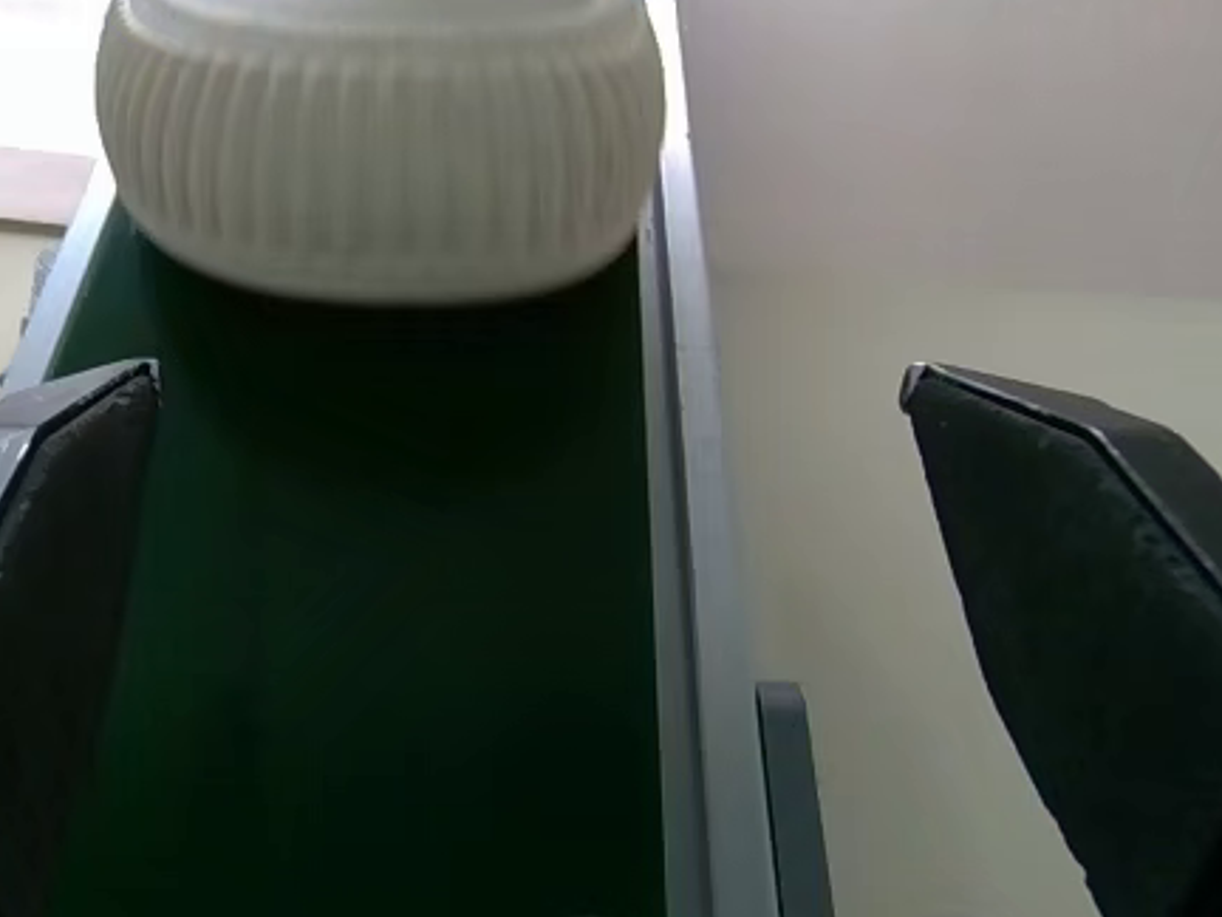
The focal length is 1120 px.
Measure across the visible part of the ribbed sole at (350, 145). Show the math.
True span ≈ 7.0 cm
Edges: (103, 134), (656, 159)
Apparent span = √((656 − 103)² + (159 − 134)²) = 554 px
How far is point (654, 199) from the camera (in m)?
0.16
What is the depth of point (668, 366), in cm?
13.9
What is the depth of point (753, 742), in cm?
10.9
